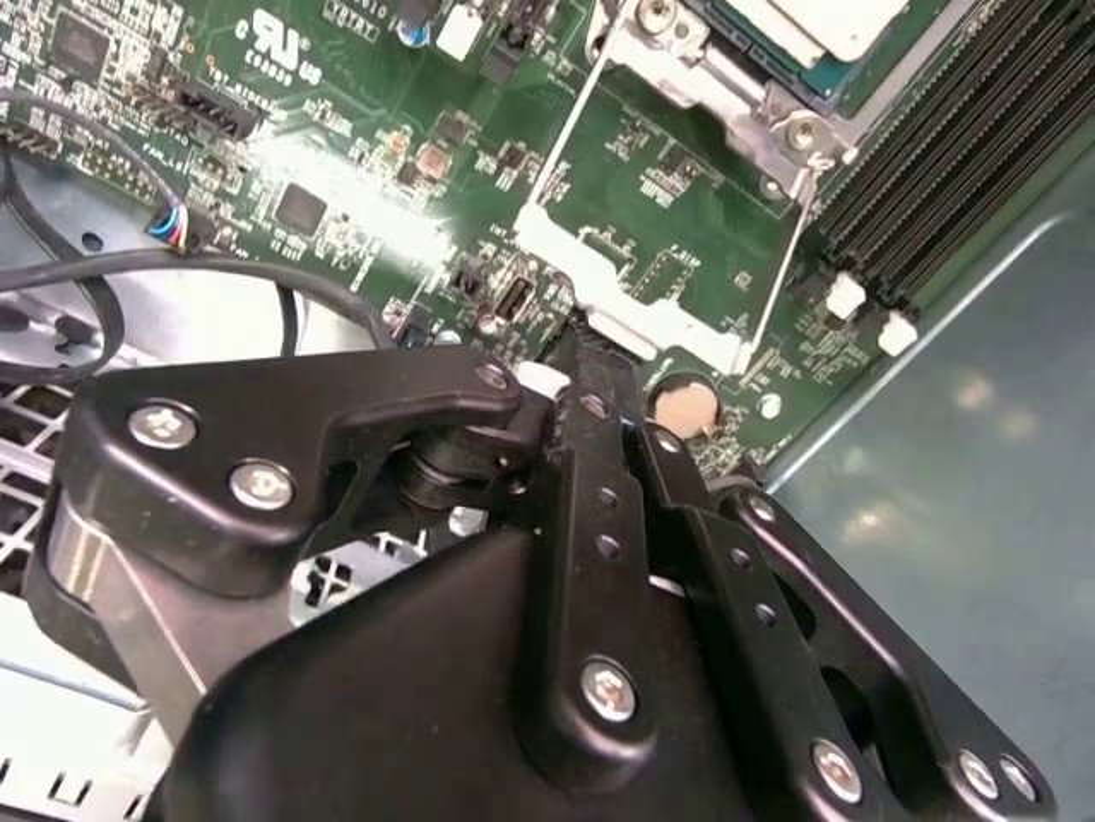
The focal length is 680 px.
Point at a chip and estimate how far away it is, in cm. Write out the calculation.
Location: (301, 209)
Edges: (281, 200), (321, 220)
Size in pixels = sqrt((321 - 281)^2 + (220 - 200)^2) = 45 px
Physical size: about 1.1 cm
Distance from the camera = focal length * physical size / size in pixels = 680 * 1.1 / 45 = 16.6 cm
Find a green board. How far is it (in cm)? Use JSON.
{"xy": [360, 101], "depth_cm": 16.4}
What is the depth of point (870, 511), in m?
0.207
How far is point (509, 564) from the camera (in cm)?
8.2
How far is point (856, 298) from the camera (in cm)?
17.4
